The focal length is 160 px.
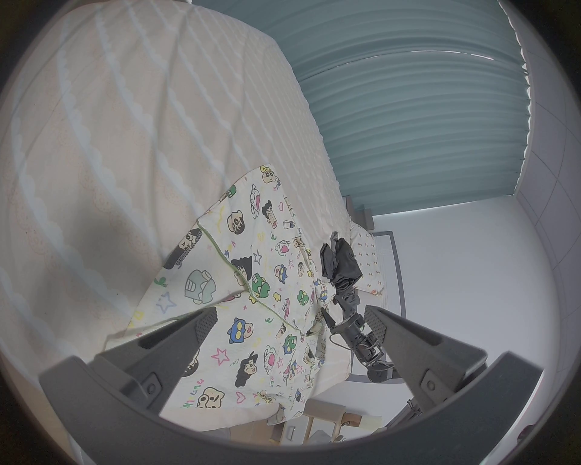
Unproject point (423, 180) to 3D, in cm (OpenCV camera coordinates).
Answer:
(143.9, -55.7, 130.8)

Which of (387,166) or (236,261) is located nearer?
(236,261)

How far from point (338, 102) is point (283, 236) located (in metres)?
1.292

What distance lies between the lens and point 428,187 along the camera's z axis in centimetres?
134.1

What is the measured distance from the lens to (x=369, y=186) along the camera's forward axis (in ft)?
5.197

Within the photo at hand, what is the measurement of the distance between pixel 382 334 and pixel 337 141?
5.077 feet

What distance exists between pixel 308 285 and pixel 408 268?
138.6cm

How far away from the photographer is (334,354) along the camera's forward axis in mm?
646

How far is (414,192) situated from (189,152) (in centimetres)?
204.7

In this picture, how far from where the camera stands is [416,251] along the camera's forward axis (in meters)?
1.345

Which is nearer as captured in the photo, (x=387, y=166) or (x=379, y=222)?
(x=387, y=166)

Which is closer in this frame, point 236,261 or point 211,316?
point 211,316

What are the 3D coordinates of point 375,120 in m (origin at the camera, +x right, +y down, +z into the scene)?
(0.728, -0.943, 1.034)

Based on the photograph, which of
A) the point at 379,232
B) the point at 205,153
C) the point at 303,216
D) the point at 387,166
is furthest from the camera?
the point at 379,232

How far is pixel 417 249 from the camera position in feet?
4.436

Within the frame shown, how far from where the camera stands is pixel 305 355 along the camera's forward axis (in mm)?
369

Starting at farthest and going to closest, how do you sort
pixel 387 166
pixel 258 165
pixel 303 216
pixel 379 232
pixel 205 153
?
pixel 379 232
pixel 387 166
pixel 303 216
pixel 258 165
pixel 205 153

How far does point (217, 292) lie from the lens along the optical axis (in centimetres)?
19.9

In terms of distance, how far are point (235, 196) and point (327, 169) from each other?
0.906 m

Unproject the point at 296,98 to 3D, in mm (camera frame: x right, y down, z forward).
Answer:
(36, -726, 684)

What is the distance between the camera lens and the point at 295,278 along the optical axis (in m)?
0.402

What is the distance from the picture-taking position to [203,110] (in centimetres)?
20.4

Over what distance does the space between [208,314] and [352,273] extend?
0.677m
